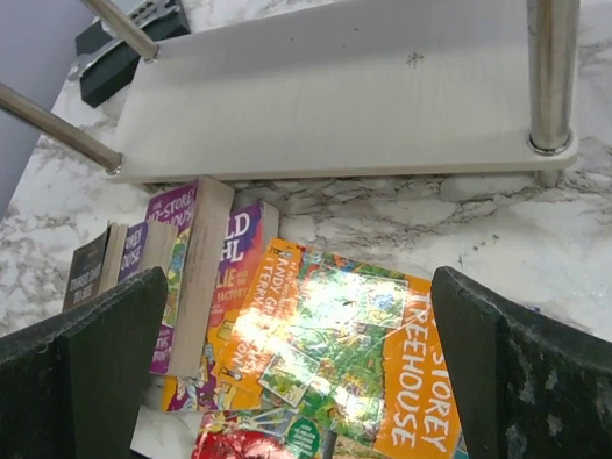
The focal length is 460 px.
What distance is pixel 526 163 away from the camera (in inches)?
13.31

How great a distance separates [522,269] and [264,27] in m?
0.375

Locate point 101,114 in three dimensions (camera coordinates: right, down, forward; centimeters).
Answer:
(-31.9, -18.0, 71.0)

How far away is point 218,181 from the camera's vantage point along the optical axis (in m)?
0.487

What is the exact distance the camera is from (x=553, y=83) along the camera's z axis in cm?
25.8

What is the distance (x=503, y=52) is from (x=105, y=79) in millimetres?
578

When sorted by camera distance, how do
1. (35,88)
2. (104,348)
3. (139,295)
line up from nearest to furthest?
(104,348) < (139,295) < (35,88)

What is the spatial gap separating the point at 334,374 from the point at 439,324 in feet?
0.758

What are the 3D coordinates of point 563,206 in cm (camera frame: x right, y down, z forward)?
(21.6, -1.9, 37.5)

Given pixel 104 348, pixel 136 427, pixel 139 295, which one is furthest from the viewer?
pixel 136 427

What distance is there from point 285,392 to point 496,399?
0.286 m

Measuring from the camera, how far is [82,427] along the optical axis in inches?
3.89

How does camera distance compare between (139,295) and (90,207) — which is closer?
(139,295)

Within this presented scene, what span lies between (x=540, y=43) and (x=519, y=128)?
0.398ft

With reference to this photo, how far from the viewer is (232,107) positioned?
493 millimetres

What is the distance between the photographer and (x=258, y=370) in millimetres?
376

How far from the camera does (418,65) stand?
40.6 cm

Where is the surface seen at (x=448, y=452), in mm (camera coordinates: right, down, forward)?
(96, 150, 306)

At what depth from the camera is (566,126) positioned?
300mm

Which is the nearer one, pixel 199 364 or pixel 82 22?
pixel 199 364

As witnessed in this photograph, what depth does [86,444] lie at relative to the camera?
100 millimetres

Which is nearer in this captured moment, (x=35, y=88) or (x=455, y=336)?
(x=455, y=336)

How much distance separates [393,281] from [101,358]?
0.925ft
